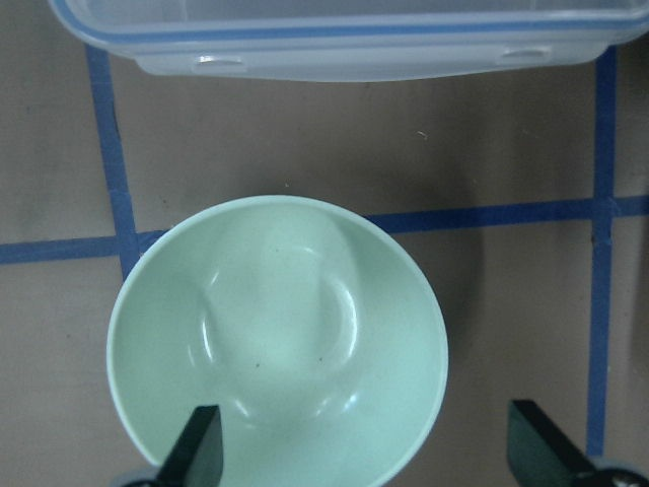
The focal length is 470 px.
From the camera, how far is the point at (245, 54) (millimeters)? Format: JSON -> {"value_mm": 152}
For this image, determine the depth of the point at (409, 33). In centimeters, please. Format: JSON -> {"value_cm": 14.8}
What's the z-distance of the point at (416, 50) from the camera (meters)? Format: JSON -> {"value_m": 0.154}
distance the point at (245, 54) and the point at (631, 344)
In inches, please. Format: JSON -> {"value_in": 9.3}
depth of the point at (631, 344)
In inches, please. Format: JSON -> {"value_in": 9.7}
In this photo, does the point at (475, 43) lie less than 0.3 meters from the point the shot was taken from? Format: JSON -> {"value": true}
